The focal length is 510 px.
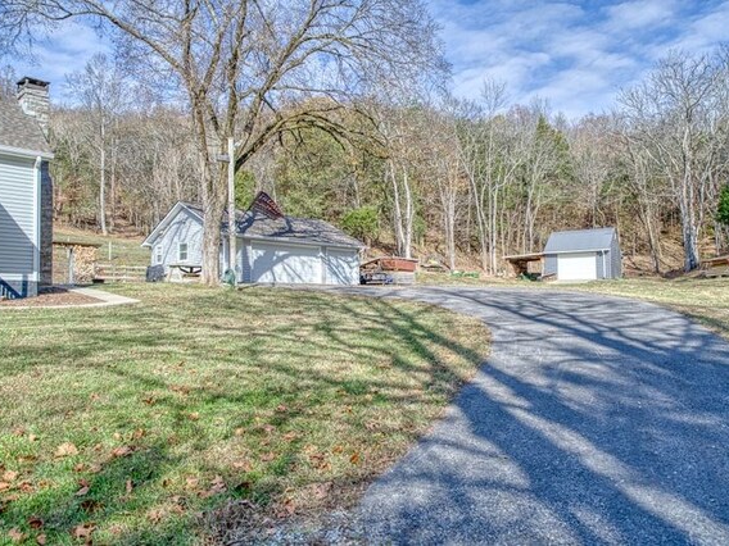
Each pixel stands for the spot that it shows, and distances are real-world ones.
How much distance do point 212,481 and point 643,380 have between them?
4479mm

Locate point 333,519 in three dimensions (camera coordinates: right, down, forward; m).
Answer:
(-0.17, 1.36, 2.79)

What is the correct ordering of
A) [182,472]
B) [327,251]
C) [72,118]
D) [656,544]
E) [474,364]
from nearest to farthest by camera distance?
[656,544], [182,472], [474,364], [327,251], [72,118]

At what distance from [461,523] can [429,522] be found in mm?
172

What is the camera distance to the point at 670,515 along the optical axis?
2765mm

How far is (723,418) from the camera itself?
4.23 meters

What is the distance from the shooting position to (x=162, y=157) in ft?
125

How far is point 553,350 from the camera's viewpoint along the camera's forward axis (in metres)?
6.74

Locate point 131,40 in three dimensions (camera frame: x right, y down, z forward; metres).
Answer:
(-6.63, -6.64, 14.51)

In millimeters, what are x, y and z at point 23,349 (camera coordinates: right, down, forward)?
(-4220, 946, 6331)

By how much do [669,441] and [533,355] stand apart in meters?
2.71

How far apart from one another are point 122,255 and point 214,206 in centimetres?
1786

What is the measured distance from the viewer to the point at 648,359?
6142 mm

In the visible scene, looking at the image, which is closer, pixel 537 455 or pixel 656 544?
pixel 656 544

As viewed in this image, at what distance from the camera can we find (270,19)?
14386 mm

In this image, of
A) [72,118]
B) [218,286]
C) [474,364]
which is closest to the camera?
[474,364]

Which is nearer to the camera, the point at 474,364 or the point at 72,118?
the point at 474,364

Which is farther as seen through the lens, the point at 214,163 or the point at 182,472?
the point at 214,163

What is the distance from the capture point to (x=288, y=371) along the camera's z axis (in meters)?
5.71

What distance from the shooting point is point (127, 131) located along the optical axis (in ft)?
128

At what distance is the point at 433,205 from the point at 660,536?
37.6m

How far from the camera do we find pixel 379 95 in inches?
591

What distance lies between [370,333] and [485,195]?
33.0m
